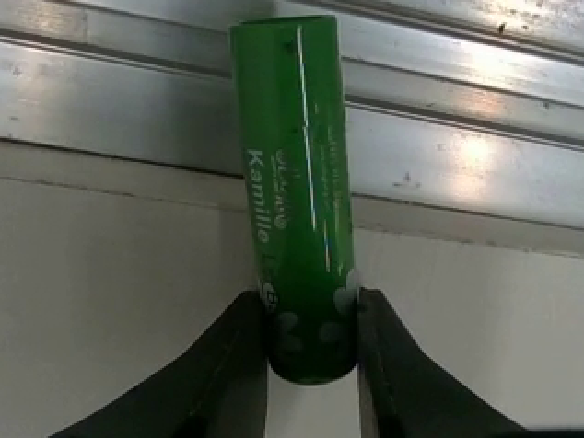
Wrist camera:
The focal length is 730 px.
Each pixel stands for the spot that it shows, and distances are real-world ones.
[INFO] range point <468, 335> to point <444, 212>: 1.1 inches
[INFO] direct distance point <457, 81>–point <137, 297>: 3.2 inches
[INFO] point <457, 81> depth (from camera): 6.1 inches
[INFO] dist point <323, 186> to point <65, 70>: 2.3 inches
[INFO] distance from camera to point <65, 70>: 5.6 inches
